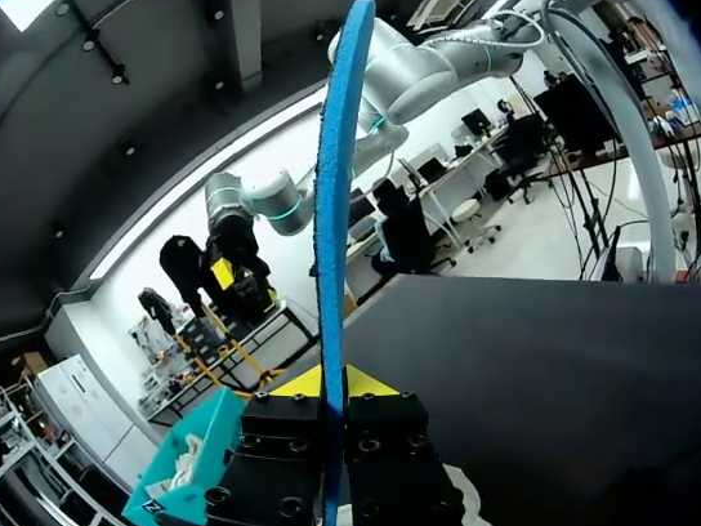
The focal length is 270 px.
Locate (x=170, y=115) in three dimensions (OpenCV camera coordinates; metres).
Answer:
(-2.090, -1.757, 2.344)

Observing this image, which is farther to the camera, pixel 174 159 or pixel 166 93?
pixel 174 159

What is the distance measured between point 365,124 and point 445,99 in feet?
13.266

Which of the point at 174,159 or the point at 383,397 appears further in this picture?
the point at 174,159

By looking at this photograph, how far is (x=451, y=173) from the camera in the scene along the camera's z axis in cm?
311.1

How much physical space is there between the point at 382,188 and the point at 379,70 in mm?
1809

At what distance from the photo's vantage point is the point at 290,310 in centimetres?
285.9

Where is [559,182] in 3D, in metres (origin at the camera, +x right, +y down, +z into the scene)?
(2.359, -0.892, 2.286)

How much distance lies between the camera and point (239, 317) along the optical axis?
250.7 centimetres

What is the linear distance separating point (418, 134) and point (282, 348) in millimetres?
3466

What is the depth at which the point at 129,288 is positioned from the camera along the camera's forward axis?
2.668 metres

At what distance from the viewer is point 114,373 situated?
219.9 cm

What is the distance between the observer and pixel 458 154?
345.6 cm

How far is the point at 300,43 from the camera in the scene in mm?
2668

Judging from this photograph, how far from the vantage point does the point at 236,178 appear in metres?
0.568

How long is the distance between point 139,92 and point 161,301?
2131 mm

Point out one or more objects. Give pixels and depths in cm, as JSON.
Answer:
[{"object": "thin blue insole", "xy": [340, 179], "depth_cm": 6.9}]

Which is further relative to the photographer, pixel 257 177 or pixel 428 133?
pixel 428 133
